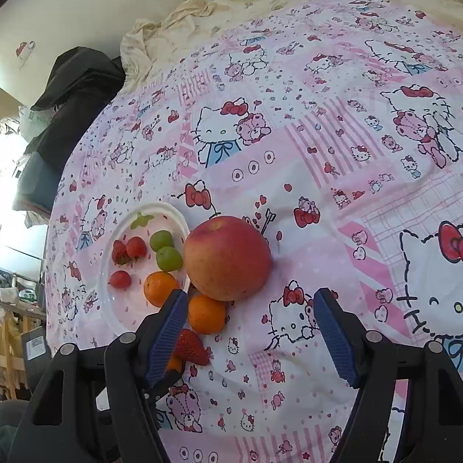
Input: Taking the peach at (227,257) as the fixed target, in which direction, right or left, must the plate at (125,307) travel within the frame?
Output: right
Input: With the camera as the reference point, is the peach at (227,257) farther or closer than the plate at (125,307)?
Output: closer
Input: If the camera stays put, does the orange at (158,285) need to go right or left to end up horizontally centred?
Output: right
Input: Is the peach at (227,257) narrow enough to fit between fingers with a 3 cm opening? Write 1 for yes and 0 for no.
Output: 0
